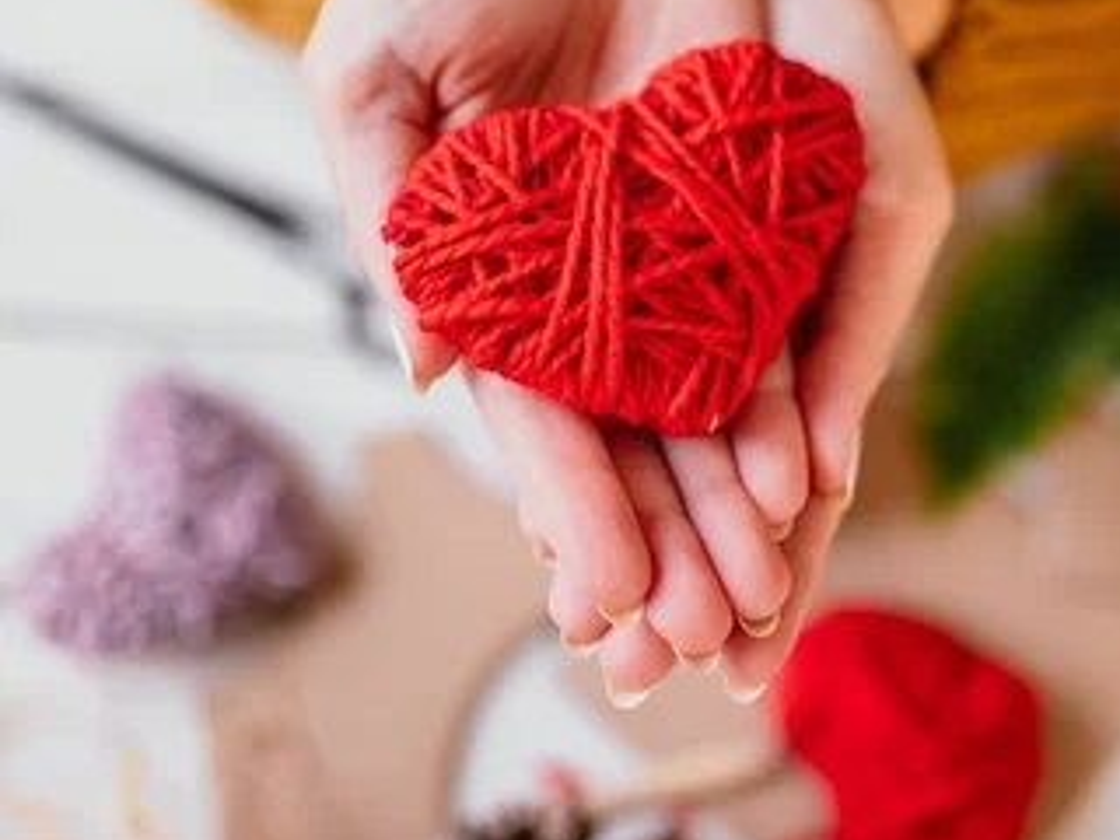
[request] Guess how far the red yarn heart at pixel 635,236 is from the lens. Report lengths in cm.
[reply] 48.2 centimeters
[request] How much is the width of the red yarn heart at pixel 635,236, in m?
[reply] 0.081 meters
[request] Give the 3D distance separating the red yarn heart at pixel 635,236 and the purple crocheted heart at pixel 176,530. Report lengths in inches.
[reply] 6.9 inches
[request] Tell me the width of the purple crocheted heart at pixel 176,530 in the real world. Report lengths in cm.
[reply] 6.4 centimeters
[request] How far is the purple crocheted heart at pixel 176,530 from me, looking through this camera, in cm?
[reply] 60.8 centimeters
